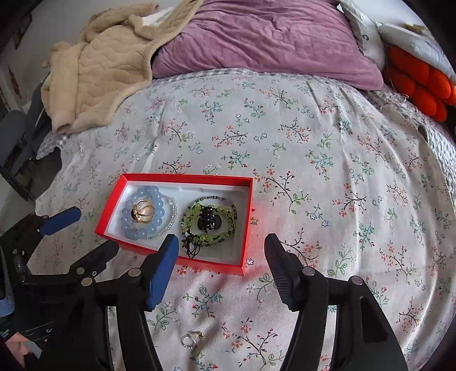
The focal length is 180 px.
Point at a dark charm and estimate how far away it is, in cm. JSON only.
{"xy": [209, 221], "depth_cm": 17.7}
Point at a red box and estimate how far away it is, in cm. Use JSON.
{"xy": [167, 178], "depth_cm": 20.8}
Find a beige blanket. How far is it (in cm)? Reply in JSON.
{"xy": [94, 74], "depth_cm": 45.5}
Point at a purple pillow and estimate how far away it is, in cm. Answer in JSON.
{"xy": [205, 45], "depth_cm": 41.0}
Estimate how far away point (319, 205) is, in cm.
20.4
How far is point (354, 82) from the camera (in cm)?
34.9
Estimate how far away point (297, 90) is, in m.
0.304
